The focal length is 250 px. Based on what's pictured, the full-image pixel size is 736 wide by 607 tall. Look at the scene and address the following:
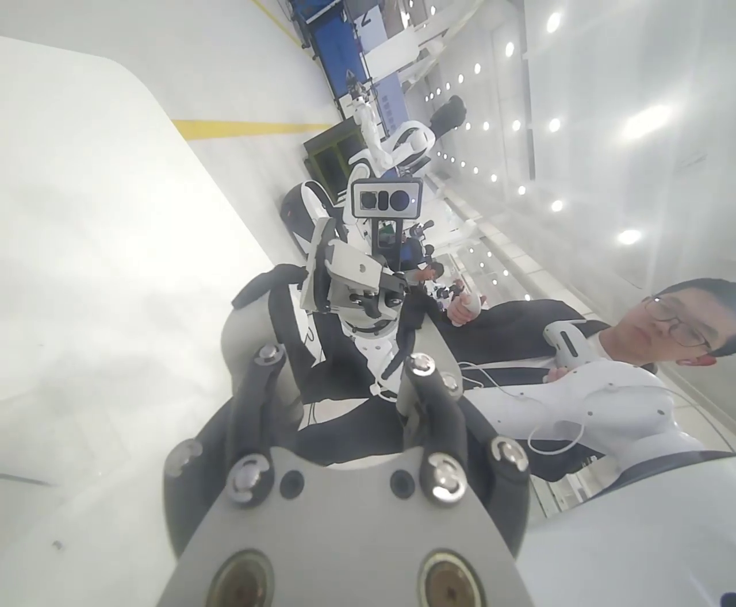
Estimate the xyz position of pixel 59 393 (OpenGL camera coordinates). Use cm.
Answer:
(-27.5, -8.6, -24.0)

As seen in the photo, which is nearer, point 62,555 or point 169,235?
point 62,555

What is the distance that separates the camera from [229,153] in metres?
1.765

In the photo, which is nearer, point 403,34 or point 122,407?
point 122,407

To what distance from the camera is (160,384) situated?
0.321 m

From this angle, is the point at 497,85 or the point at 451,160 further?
the point at 451,160

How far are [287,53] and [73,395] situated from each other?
5.291m

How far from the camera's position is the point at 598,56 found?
160.73 inches

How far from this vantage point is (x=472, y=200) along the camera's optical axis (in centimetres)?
766.3

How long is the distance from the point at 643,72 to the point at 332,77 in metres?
5.163

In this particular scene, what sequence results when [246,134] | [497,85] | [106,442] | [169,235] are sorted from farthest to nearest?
[497,85] > [246,134] > [169,235] > [106,442]

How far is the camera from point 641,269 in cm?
453.1

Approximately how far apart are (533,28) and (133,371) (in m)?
7.883

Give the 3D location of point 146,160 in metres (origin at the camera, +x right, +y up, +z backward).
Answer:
(-0.323, 0.220, -0.398)

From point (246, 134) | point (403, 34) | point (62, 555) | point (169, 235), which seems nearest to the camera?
point (62, 555)

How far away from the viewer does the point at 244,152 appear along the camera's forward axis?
1948mm

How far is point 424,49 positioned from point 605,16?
141.24 inches

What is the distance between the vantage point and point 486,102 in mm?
6358

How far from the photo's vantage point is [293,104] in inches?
133.01

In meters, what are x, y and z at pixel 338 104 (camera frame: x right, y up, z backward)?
(-0.341, 4.446, -5.797)

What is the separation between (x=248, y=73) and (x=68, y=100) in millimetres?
2924

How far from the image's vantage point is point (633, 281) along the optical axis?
4.711 meters

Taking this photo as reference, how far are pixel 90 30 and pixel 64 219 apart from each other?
1.573 metres
